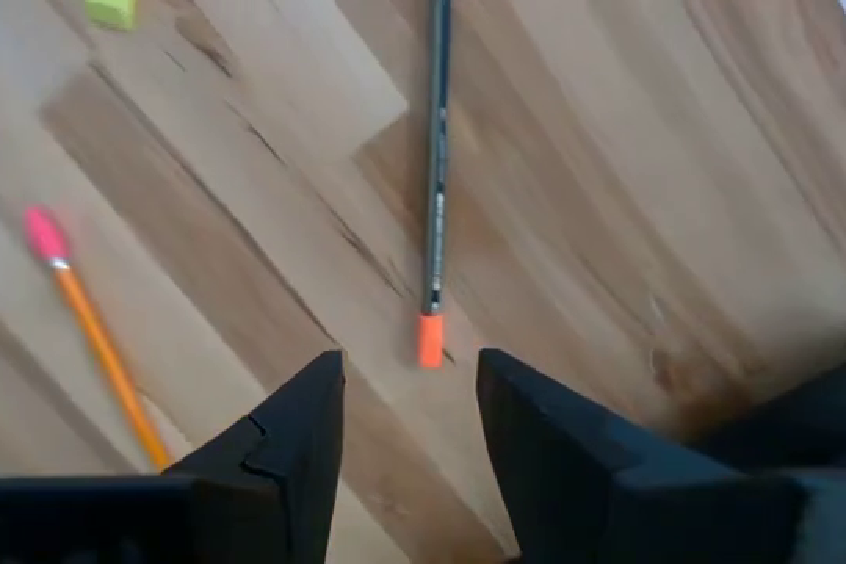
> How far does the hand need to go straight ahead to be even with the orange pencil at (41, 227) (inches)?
~5.2 in
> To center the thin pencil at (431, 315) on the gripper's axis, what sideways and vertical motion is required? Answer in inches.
Right by 0.6 in, then down by 1.4 in
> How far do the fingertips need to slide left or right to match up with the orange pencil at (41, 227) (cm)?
Left by 16.4 cm
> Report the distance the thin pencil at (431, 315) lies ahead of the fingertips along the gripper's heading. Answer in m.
~0.108 m
